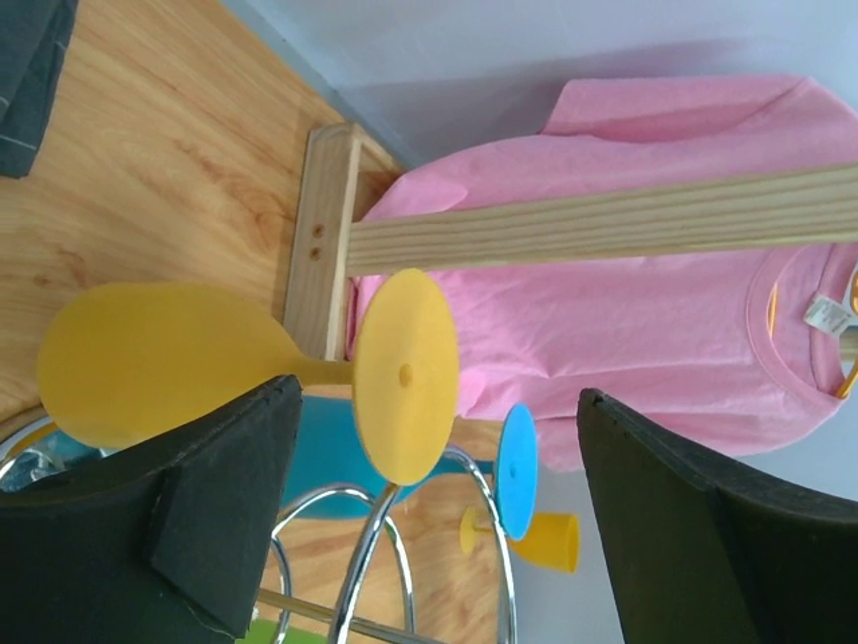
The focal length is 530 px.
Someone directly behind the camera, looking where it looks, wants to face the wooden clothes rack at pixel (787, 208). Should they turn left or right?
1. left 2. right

2

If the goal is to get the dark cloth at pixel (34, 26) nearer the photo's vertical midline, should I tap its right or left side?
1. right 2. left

2

